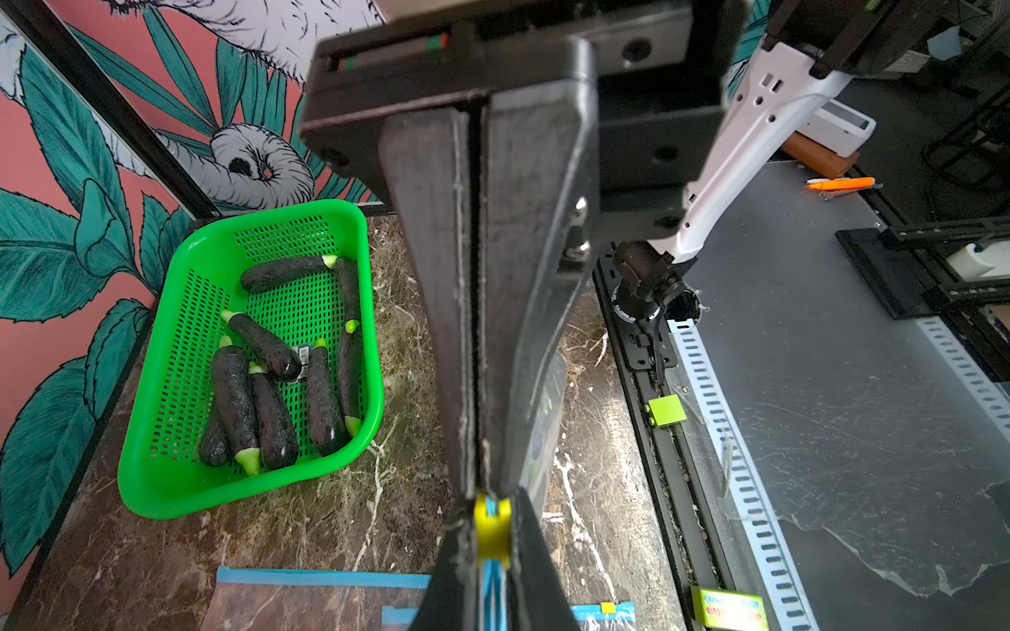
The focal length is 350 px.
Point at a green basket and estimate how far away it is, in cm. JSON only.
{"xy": [163, 479], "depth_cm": 37.6}
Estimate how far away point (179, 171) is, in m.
0.650
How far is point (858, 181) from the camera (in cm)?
66.1
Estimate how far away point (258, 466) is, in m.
0.422
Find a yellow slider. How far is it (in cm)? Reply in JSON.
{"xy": [492, 540], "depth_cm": 7.9}
